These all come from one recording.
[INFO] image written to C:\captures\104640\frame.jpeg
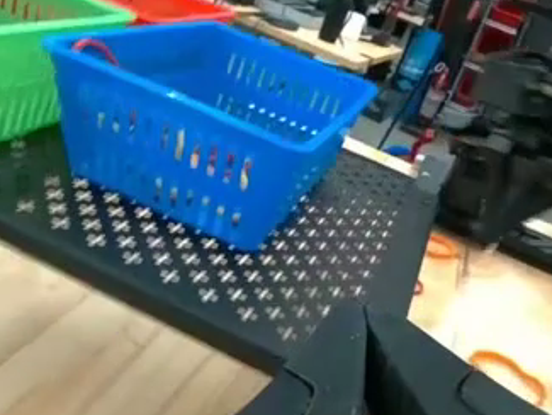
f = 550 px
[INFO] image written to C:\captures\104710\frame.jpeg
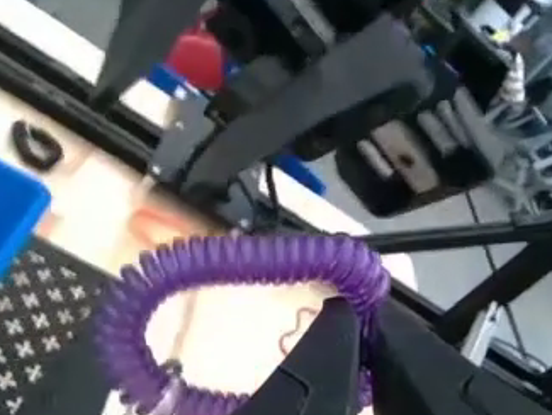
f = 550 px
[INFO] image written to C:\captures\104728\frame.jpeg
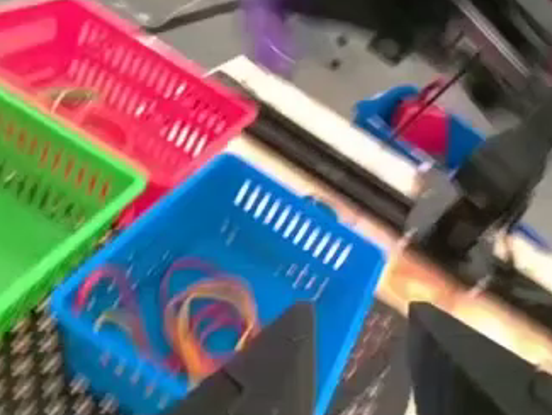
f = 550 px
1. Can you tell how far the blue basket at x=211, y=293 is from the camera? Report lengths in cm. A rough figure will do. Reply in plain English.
The blue basket at x=211, y=293 sits about 30 cm away.
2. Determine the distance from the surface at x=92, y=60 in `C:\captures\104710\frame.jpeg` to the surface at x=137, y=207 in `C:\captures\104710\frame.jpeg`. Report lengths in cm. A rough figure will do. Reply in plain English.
24 cm
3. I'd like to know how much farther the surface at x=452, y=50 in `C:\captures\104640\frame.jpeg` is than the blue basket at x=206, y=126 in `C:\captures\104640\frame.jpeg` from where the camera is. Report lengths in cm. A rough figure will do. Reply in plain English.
About 373 cm further away.
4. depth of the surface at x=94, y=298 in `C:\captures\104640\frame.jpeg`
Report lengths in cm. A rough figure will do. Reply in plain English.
I'd estimate 39 cm.
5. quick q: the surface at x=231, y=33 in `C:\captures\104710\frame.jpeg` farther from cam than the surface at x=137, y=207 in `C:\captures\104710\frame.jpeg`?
no
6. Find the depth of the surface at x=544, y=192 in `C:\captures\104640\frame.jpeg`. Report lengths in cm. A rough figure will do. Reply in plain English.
Close to 41 cm.
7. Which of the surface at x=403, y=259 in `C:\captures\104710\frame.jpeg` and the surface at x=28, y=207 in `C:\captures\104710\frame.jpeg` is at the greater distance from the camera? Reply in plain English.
Probably the surface at x=403, y=259 in `C:\captures\104710\frame.jpeg`.
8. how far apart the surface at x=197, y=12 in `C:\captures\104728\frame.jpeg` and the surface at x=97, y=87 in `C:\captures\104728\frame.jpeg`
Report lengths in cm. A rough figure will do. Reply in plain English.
Looks like 268 cm.
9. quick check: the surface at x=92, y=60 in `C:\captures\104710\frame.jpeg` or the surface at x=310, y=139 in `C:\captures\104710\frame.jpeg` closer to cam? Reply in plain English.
The surface at x=310, y=139 in `C:\captures\104710\frame.jpeg` is nearer the lens.
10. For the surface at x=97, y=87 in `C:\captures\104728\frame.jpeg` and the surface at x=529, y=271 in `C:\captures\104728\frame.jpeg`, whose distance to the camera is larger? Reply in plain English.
The surface at x=529, y=271 in `C:\captures\104728\frame.jpeg` lies farther out.
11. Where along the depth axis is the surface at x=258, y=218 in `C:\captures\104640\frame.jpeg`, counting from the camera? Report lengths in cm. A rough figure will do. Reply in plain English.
Its depth is about 22 cm.
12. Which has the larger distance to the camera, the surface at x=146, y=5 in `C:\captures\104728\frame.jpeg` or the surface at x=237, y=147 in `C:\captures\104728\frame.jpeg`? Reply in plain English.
It's the surface at x=146, y=5 in `C:\captures\104728\frame.jpeg`.
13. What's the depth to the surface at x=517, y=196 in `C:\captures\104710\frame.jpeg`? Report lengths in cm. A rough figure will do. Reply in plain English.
The depth is 457 cm.
